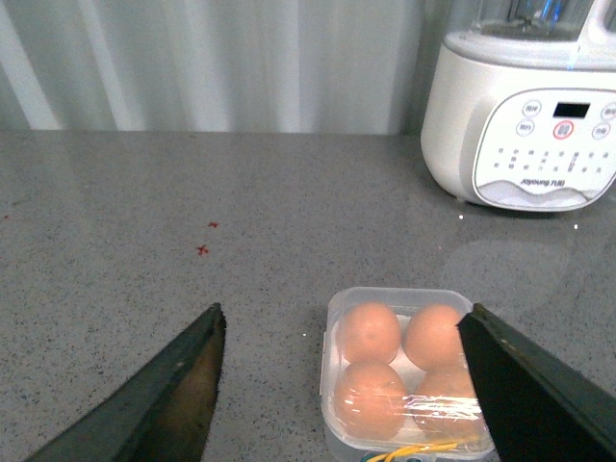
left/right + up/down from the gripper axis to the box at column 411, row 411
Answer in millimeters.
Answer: 47 mm right and 114 mm down.
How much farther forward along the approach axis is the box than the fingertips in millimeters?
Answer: 53 mm.
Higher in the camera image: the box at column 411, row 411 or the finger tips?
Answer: The finger tips.
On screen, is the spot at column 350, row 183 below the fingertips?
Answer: No.
